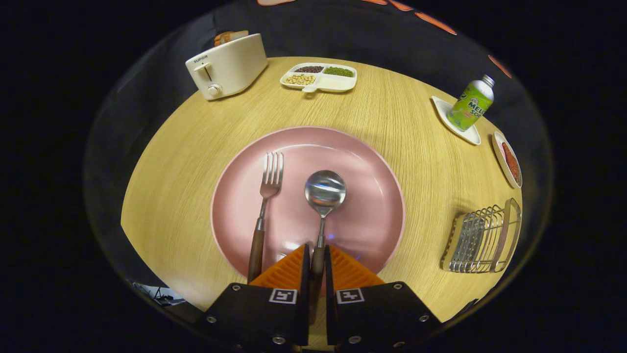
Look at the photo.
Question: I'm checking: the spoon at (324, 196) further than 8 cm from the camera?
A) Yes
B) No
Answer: A)

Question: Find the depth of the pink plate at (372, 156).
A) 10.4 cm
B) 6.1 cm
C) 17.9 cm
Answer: C)

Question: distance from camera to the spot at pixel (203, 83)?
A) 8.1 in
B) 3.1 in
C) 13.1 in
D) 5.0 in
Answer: A)

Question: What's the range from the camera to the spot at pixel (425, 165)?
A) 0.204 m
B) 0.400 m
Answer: A)

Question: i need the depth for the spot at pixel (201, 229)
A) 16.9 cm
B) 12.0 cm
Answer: A)

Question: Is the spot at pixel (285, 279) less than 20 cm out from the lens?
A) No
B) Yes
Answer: B)

